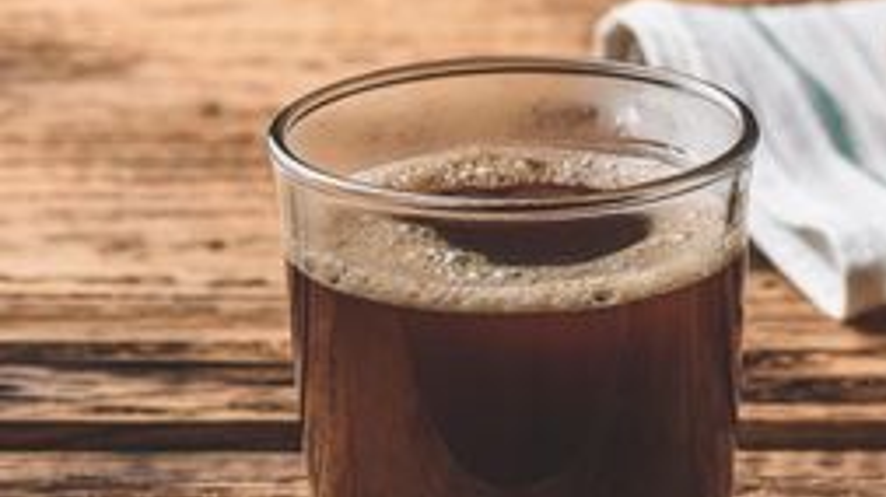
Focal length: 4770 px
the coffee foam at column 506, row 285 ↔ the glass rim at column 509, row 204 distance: 0.014 m.
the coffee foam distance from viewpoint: 0.718 m.
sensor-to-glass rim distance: 0.711 m.
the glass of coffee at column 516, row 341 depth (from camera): 0.719 m.
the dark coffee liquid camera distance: 0.723 m.
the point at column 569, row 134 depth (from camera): 0.781 m.
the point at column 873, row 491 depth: 0.794 m.
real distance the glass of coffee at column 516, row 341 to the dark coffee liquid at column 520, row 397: 0.009 m.
